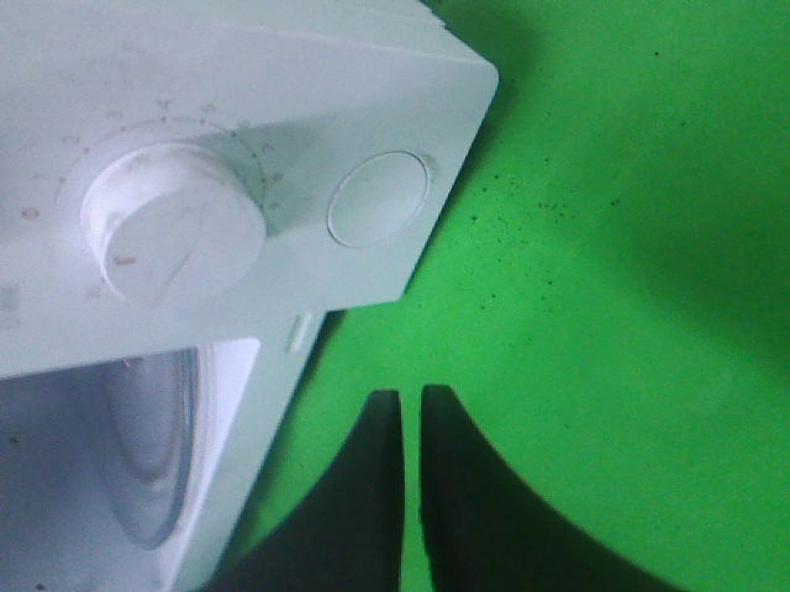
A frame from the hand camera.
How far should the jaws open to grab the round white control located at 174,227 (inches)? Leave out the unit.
1.3
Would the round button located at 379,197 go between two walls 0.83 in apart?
no
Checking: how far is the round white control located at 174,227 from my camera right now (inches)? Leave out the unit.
5.1
